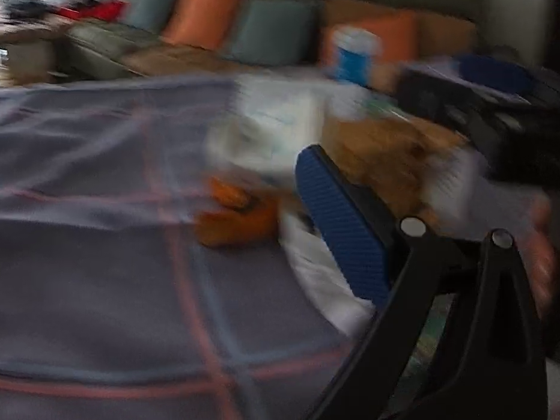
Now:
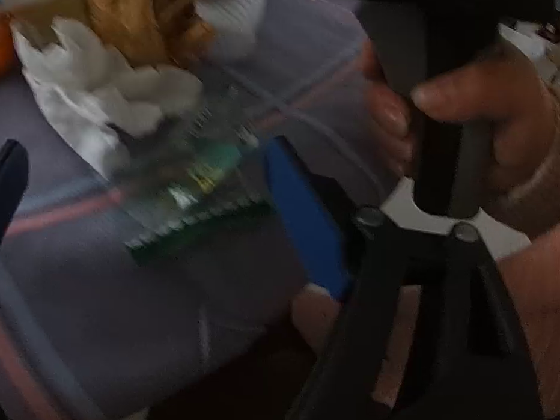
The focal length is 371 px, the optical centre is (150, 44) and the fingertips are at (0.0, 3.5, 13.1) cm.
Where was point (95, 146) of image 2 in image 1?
[344, 313]
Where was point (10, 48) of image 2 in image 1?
[273, 220]
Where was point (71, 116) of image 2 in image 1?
[333, 291]
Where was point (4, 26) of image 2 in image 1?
[271, 200]
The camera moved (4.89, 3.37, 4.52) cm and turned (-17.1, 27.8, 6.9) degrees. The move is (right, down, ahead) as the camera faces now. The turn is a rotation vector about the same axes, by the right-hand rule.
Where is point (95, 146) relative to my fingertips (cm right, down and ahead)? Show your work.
Match in image 1: (344, 313)
Lens distortion: too large to triangulate
Estimated depth ~ 14.2 cm
Right of the camera = (x - centre x) * depth / focal length = (95 - 150) * 14.2 / 371 = -2.1 cm
Down from the camera = (y - centre y) * depth / focal length = (146 - 44) * 14.2 / 371 = 3.9 cm
From the fingertips = (right, down, depth) - fingertips = (-2.1, 3.9, 14.2) - (0.0, 3.5, 13.1) = (-2.1, 0.4, 1.1) cm
Between the fingers? maybe
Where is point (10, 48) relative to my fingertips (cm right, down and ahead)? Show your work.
Match in image 1: (273, 220)
Lens distortion: too large to triangulate
Estimated depth ~ 19.9 cm
Right of the camera ~ -7.9 cm
Down from the camera ~ 0.2 cm
From the fingertips = (right, down, depth) - fingertips = (-7.9, 0.2, 19.9) - (0.0, 3.5, 13.1) = (-7.9, -3.3, 6.8) cm
Between the fingers? no
